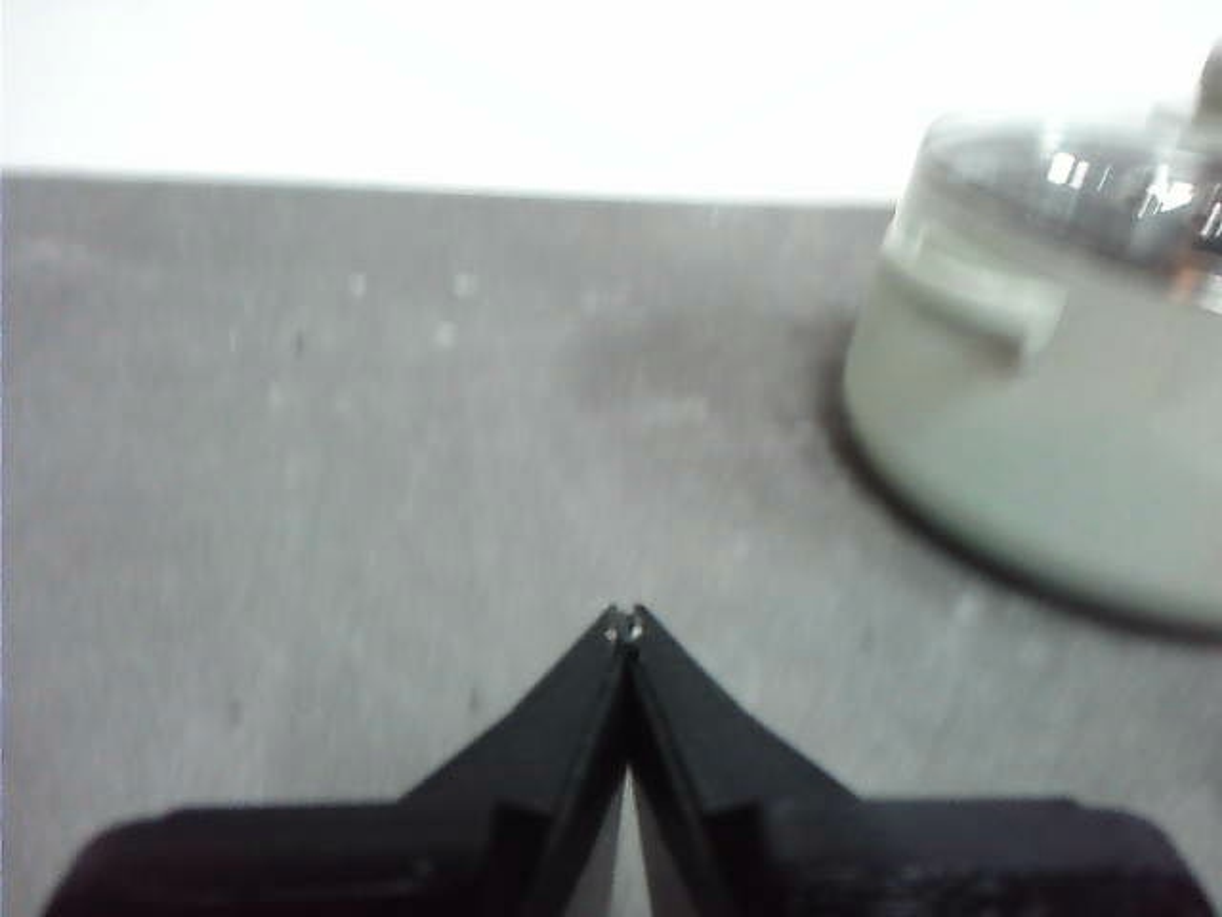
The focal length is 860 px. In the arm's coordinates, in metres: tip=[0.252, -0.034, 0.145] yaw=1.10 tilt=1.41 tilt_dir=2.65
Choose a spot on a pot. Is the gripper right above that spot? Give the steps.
Pot: pixel (1041, 409)
Going straight down, the gripper lands: below the picture
Gap right in the picture ~ 0.153 m
Gap up in the picture ~ 0.178 m
Picture right, in the arm's axes = (cos(yaw), sin(yaw)) = (cos(1.10), sin(1.10)) = (0.454, 0.891)
Picture up, in the arm's axes = (-sin(yaw), cos(yaw)) = (-0.891, 0.454)
Move = gap right * picture right + gap up * picture up = 0.153 * (0.454, 0.891) + 0.178 * (-0.891, 0.454) = (-0.089, 0.217) m
New position = tip + move = (0.252, -0.034) + (-0.089, 0.217) = (0.163, 0.183) m
Distance to move = sqrt((-0.089)**2 + 0.217**2) = 0.235 m
Lined up (within 0.02 m)? 0.235 >= 0.02, so no
